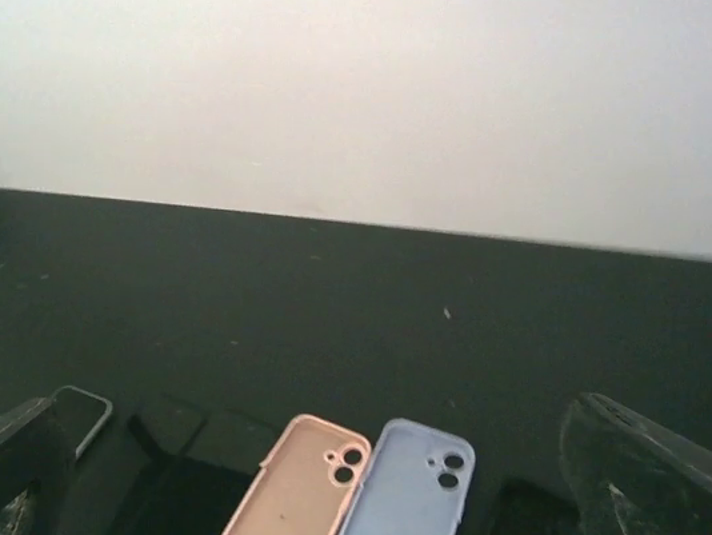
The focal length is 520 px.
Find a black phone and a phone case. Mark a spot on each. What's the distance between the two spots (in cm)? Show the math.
Black phone: pixel (83, 411), depth ≈ 50.4 cm
Phone case: pixel (287, 518), depth ≈ 39.9 cm
Difference across the image ≈ 20.7 cm
Depth difference = 50.4 - 39.9 = 10.5 cm
Straight-line distance = √(difference across the image² + depth difference²) = √(20.7² + 10.5²) = 23.2 cm
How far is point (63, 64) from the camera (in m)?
0.699
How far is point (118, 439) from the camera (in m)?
0.476
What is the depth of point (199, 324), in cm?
57.9
